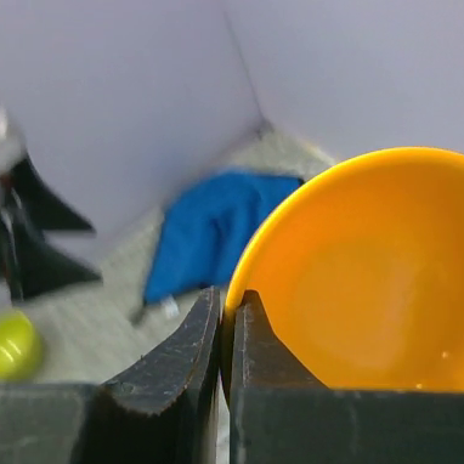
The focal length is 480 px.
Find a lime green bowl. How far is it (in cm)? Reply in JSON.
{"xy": [5, 349], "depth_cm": 74.7}
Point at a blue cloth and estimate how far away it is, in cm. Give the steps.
Position in the image: (210, 224)
Opposite edges: (156, 301), (252, 172)
Size in the image = √((252 - 156)² + (301 - 172)²) = 161 px
Physical size ≈ 27.1 cm
Depth = focal length · physical size / size in the image = 480 · 27.1 / 161 = 80.8 cm
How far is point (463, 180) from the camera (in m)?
0.143
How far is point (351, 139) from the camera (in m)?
0.731
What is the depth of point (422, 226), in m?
0.164
